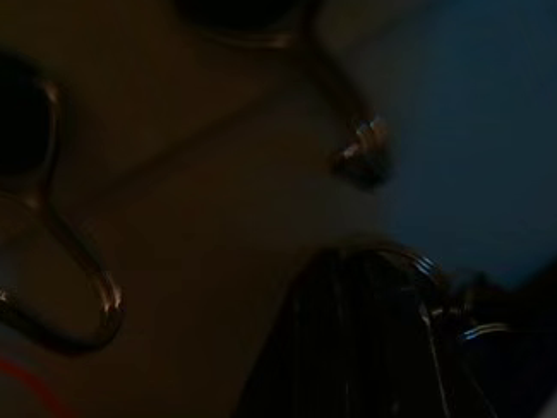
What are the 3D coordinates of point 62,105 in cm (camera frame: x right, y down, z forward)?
(-3.0, -1.4, 9.6)

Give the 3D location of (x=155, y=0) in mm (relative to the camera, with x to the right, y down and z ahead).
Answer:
(-15, -26, 86)

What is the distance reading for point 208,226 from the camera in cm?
10.7

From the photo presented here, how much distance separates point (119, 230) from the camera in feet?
0.35

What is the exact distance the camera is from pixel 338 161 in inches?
3.93

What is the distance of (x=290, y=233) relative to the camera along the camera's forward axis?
0.11 meters

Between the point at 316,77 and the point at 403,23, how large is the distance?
0.01m

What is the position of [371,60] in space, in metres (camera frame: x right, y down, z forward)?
(0.012, -0.020, 0.091)

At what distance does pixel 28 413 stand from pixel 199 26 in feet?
0.28

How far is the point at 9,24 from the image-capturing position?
89mm

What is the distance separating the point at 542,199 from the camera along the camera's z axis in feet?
0.34

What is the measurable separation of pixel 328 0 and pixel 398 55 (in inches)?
0.49

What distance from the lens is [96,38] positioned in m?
0.09

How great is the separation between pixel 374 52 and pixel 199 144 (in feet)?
0.09

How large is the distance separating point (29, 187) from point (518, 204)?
7.3 cm

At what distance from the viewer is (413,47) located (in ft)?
0.30

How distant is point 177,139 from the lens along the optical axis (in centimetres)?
9.8

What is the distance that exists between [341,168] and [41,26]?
0.04 m
